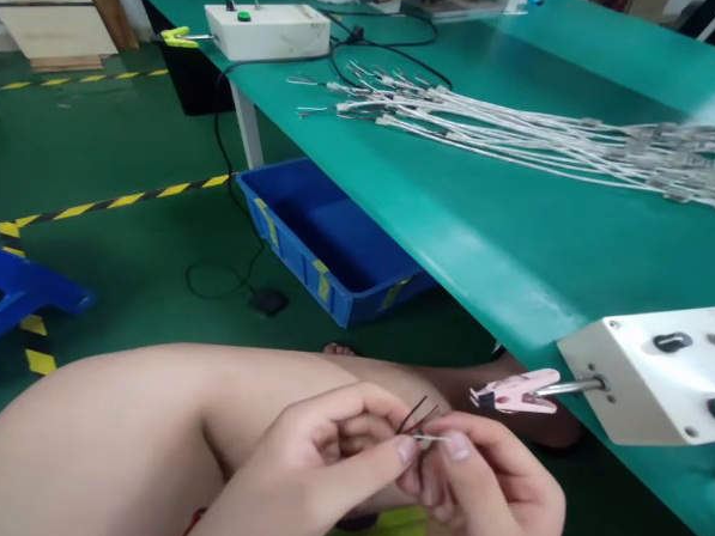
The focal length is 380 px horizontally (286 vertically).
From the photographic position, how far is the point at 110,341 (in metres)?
0.981

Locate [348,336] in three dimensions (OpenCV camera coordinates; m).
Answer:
(-0.021, 0.241, 1.029)

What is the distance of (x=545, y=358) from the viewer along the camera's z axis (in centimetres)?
27.6

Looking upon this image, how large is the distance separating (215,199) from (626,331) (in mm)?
1260

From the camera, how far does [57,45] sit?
160.9 centimetres

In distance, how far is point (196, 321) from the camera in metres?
1.007

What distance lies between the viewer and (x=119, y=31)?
1.699 metres

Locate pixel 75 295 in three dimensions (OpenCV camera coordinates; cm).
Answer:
(-73.8, 9.4, 103.7)

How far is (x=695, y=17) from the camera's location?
1.533 meters

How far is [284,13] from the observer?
1.672 feet

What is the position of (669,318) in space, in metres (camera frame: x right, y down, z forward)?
(0.206, 0.044, 0.243)

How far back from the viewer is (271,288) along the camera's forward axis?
1078 millimetres

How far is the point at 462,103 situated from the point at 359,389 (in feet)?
1.590

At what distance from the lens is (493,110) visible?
480 millimetres
